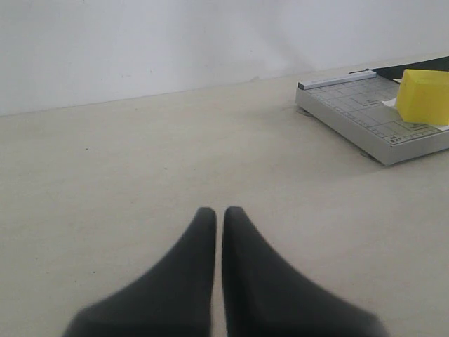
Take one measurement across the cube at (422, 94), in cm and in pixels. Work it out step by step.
Real span ≈ 7.7 cm
Opposite edges: (422, 70), (422, 122)
Apparent span = 122 - 70 = 52 px
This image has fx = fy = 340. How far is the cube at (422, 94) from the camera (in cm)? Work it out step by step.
Depth = focal length × real span / apparent span = 340 × 7.7 / 52 = 50.3 cm
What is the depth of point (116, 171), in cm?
46.2
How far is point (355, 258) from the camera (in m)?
0.340
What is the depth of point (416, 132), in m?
0.473
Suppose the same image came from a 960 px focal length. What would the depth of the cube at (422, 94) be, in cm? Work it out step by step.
Depth = focal length × real span / apparent span = 960 × 7.7 / 52 = 142.2 cm
